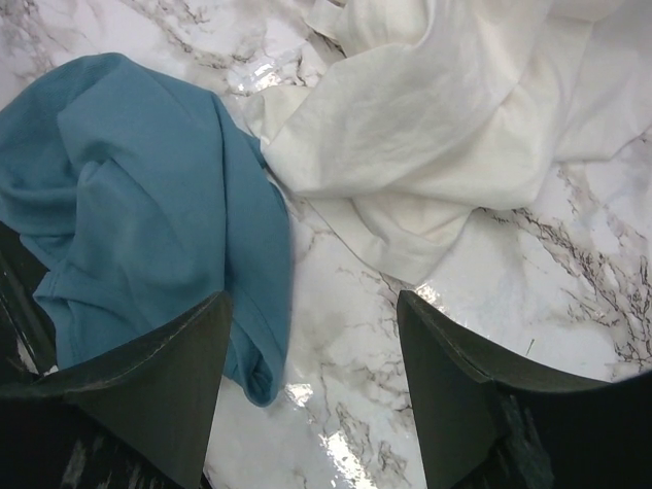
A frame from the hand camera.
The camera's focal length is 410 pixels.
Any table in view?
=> yep
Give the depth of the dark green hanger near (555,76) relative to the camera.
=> no dark green hanger in view
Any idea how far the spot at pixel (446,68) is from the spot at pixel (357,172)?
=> 83 mm
